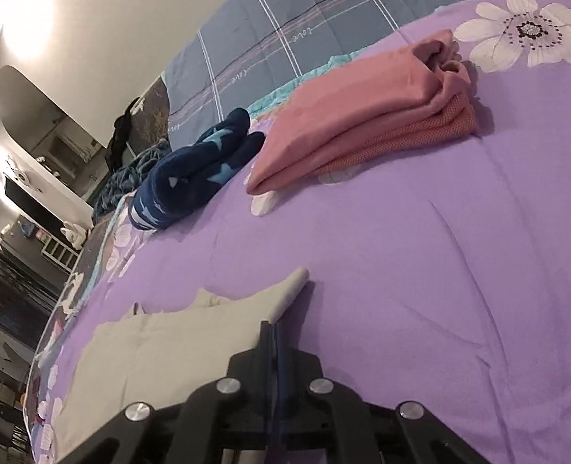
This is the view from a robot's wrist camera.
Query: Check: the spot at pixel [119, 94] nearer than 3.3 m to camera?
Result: yes
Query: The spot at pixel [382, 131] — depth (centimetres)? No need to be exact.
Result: about 18 cm
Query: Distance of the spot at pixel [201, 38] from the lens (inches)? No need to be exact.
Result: about 36 in
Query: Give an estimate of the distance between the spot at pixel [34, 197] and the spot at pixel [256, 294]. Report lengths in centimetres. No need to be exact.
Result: about 402 cm
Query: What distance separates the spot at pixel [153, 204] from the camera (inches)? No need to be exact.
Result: about 16 in
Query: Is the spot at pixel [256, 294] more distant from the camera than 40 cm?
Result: no
